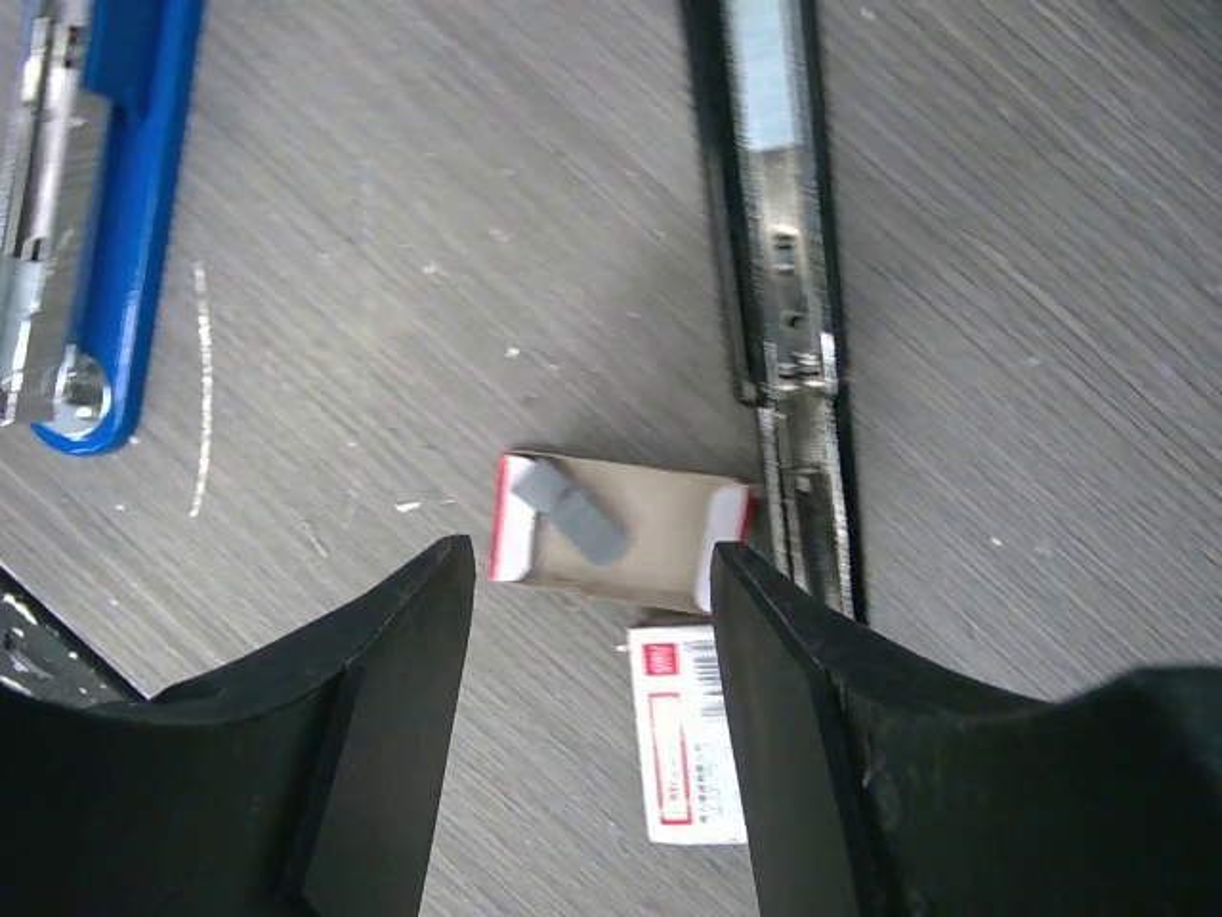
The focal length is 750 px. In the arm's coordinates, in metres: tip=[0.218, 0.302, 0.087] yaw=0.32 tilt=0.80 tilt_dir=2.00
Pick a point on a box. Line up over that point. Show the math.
Box: pixel (676, 514)
Spot straight below the gripper: (620, 508)
Gap right in the image ~ 0.016 m
Gap up in the image ~ -0.001 m
Image right, in the arm's axes = (cos(yaw), sin(yaw)) = (cos(0.32), sin(0.32)) = (0.949, 0.315)
Image up, in the arm's axes = (-sin(yaw), cos(yaw)) = (-0.315, 0.949)
Move = gap right * image right + gap up * image up = 0.016 * (0.949, 0.315) + (-0.001) * (-0.315, 0.949) = (0.015, 0.004) m
Target = tip + move = (0.218, 0.302) + (0.015, 0.004) = (0.233, 0.306) m
Distance to move = sqrt(0.015**2 + 0.004**2) = 0.016 m
Lined up before the move (within 0.02 m)? 0.016 < 0.02, so yes
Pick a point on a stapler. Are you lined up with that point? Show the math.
Stapler: pixel (107, 65)
Spot straight below the gripper: (620, 508)
Gap right in the image ~ -0.136 m
Gap up in the image ~ 0.121 m
Image right, in the arm's axes = (cos(yaw), sin(yaw)) = (cos(0.32), sin(0.32)) = (0.949, 0.315)
Image up, in the arm's axes = (-sin(yaw), cos(yaw)) = (-0.315, 0.949)
Move = gap right * image right + gap up * image up = -0.136 * (0.949, 0.315) + 0.121 * (-0.315, 0.949) = (-0.167, 0.072) m
Target = tip + move = (0.218, 0.302) + (-0.167, 0.072) = (0.051, 0.374) m
Distance to move = sqrt((-0.167)**2 + 0.072**2) = 0.182 m
Lined up (within 0.02 m)? 0.182 >= 0.02, so no
